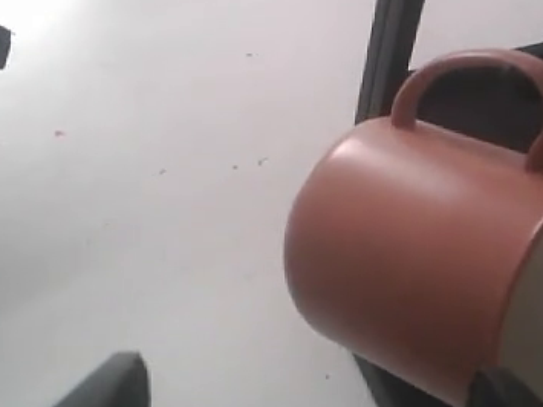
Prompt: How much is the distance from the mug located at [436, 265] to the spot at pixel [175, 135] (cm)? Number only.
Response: 38.9

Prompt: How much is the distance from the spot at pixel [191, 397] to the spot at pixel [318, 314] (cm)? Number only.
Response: 21.1

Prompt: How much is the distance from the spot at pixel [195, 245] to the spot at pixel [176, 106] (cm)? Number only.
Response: 13.8

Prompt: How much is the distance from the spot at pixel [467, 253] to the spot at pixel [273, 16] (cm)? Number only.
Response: 50.3

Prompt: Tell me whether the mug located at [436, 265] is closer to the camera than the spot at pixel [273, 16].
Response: Yes.

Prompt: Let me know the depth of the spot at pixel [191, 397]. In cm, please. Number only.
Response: 44.2

